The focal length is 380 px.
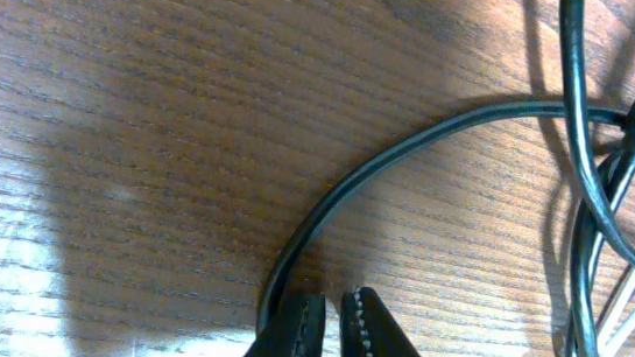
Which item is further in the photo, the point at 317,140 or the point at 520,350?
the point at 520,350

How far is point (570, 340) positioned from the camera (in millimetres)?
128

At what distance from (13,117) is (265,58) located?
0.048m

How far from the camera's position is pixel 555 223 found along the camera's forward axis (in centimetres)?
11.6

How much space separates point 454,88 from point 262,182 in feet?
0.177

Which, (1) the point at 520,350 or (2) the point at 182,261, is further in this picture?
(1) the point at 520,350

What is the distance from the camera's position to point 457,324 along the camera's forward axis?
11.4cm

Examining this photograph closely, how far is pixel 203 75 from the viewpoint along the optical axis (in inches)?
3.10

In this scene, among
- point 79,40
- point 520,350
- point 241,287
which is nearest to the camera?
point 79,40

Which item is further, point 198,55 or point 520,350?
point 520,350

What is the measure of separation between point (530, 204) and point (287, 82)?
3.20 inches

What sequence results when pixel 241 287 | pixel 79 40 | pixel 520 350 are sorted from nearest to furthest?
1. pixel 79 40
2. pixel 241 287
3. pixel 520 350

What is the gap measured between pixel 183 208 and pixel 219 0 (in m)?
0.044

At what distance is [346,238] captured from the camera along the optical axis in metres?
0.097

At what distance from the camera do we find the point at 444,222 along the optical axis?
104mm

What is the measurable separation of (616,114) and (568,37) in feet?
0.111

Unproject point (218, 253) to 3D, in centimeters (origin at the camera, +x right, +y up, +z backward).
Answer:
(-2.3, -1.7, -8.8)

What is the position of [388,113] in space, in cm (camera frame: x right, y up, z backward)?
(1.7, 1.6, -9.2)

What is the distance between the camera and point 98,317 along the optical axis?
0.084m

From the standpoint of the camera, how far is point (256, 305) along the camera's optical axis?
3.69 inches

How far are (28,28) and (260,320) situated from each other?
0.077 m

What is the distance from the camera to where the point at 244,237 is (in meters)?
0.089

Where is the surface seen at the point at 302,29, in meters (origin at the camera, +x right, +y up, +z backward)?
(-0.003, 0.032, -0.082)
